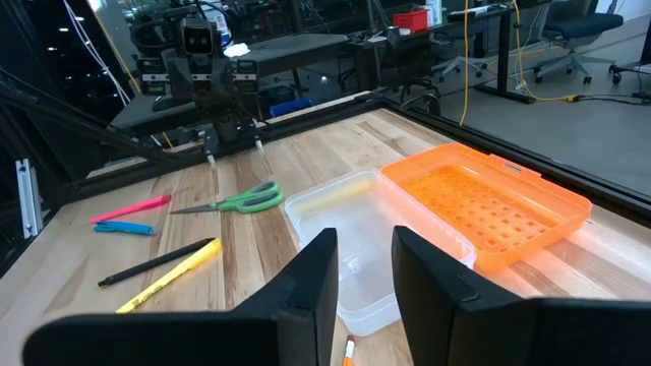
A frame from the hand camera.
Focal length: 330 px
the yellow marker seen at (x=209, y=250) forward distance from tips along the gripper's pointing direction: 26 cm
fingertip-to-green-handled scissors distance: 41 cm
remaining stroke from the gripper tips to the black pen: 24 cm
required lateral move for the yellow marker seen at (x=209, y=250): left
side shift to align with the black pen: left 28 cm
